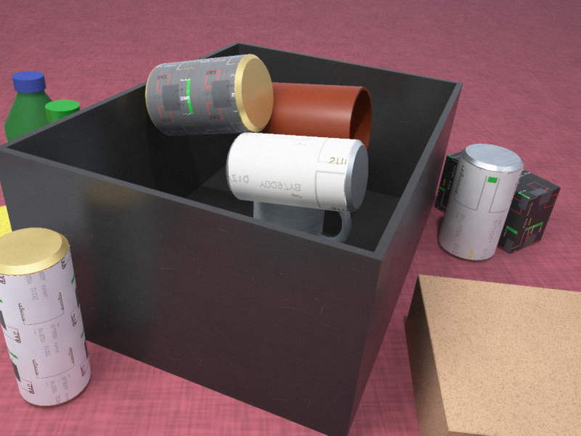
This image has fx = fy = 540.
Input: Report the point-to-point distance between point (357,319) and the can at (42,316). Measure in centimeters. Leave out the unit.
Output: 21.3
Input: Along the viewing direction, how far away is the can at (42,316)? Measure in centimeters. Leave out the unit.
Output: 36.6
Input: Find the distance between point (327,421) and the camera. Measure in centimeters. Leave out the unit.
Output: 40.3
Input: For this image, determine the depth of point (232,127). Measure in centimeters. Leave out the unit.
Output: 51.7
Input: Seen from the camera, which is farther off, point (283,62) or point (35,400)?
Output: point (283,62)
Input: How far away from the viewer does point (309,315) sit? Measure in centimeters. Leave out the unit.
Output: 36.0
